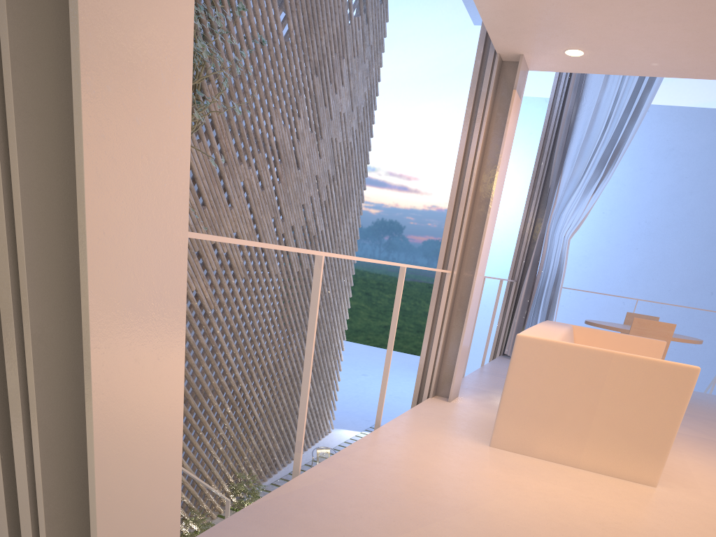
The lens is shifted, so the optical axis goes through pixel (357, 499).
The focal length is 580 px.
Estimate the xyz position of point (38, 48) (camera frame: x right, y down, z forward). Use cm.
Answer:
(-29, -41, 52)

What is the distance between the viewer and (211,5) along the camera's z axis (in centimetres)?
275

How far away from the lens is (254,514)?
1.12m

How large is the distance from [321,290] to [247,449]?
174 cm

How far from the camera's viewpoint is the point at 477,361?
10.1 metres

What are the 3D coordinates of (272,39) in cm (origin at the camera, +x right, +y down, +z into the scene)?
(-52, -280, 349)

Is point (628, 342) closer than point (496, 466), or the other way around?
point (496, 466)

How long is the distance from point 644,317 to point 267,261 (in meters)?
2.50

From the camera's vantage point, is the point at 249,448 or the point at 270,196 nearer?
the point at 270,196

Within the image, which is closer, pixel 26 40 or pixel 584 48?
pixel 26 40

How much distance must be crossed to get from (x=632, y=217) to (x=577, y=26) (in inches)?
329

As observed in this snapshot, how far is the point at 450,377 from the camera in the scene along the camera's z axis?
2.37 meters

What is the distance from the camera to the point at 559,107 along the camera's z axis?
342cm

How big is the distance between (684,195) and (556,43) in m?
8.30

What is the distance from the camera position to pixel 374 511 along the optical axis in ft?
4.00

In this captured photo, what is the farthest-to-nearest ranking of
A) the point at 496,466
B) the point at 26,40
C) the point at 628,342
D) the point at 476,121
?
the point at 628,342 > the point at 476,121 > the point at 496,466 > the point at 26,40

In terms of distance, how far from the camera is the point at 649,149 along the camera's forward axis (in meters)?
8.30

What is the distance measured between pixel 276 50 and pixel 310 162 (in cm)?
85

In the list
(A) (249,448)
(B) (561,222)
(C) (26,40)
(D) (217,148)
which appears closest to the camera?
(C) (26,40)

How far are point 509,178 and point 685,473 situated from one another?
886 cm

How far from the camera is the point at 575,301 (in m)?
9.26

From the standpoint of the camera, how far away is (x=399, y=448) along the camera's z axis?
1.66m

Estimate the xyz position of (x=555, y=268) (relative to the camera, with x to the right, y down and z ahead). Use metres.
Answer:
(1.27, -1.49, 3.70)
